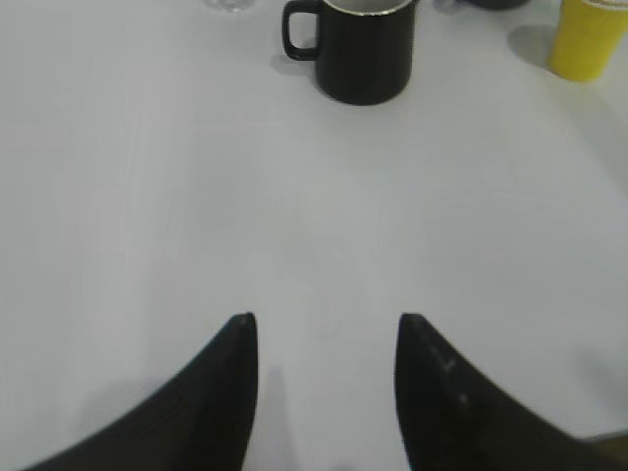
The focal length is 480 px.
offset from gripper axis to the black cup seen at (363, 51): right by 3.6 cm, up by 5.8 cm
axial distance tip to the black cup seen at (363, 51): 31.5 cm
